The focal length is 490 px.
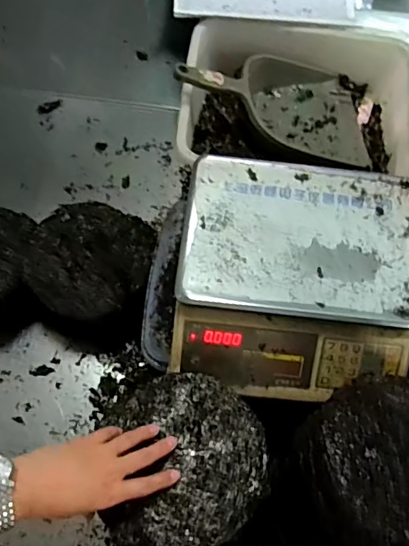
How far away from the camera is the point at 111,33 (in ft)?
4.194

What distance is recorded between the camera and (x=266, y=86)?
3.156 feet

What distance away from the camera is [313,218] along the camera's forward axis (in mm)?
693

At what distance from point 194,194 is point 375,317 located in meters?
0.299

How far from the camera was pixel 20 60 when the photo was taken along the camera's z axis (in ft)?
4.133

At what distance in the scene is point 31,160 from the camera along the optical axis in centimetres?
109.4

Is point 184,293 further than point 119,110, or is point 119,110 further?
point 119,110

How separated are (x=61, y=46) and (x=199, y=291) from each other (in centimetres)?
92.2

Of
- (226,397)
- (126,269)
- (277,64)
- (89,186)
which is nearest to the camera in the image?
(226,397)

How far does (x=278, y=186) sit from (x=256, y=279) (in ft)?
0.501

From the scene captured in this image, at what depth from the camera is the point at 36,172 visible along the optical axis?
1085 mm

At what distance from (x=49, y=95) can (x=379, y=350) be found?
0.918 meters

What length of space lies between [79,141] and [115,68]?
0.815ft

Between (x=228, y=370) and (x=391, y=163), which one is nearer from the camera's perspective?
(x=228, y=370)

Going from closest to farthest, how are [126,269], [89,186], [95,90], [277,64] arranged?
[126,269]
[277,64]
[89,186]
[95,90]

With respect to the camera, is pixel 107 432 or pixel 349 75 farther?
pixel 349 75

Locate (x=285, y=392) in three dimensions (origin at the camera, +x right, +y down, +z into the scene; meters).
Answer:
(0.115, 0.171, 0.668)

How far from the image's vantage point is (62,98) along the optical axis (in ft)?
3.829

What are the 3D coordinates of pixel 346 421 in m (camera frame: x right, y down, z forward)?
(0.160, 0.168, 0.526)

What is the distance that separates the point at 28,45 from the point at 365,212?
98.9 cm

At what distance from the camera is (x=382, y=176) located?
730 mm

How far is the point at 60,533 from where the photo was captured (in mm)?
752

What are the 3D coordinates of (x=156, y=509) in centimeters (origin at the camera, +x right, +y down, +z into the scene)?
(-5.3, 26.2, 51.0)
